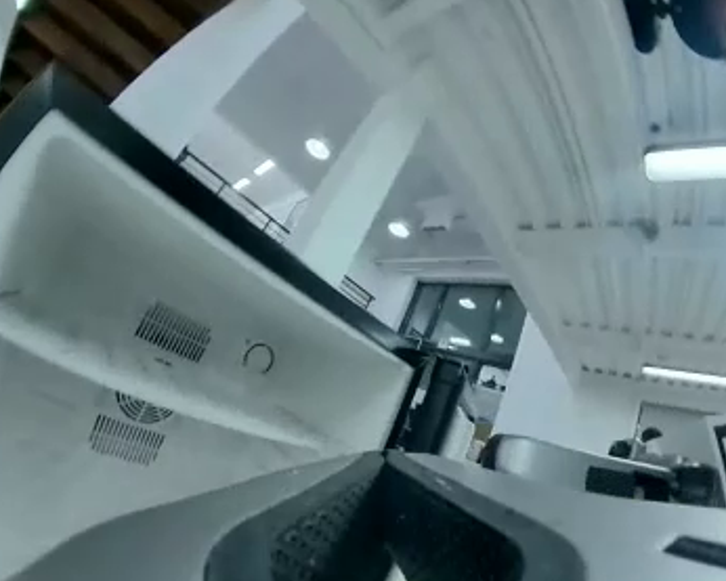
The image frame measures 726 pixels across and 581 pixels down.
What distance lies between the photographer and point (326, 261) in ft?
4.203

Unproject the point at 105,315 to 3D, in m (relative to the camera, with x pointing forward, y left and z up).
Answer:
(0.309, 0.295, -0.027)

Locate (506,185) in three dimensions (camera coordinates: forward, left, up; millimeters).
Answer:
(2272, -1111, 826)

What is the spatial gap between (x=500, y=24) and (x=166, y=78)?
157.1cm

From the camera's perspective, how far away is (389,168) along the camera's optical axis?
1483 mm

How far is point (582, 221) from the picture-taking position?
7.143ft

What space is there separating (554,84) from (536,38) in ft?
0.932

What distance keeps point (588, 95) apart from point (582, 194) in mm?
796

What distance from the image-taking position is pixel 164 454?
354 millimetres

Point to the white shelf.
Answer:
(120, 376)

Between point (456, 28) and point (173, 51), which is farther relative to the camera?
point (456, 28)

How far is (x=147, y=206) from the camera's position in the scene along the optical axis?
181mm

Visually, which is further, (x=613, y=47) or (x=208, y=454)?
(x=613, y=47)

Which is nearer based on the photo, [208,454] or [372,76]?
[208,454]

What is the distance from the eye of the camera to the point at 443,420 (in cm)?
32.4

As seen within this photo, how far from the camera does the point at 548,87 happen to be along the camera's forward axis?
4.683 ft

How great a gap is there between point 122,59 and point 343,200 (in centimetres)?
186.0

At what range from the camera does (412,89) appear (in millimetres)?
1572
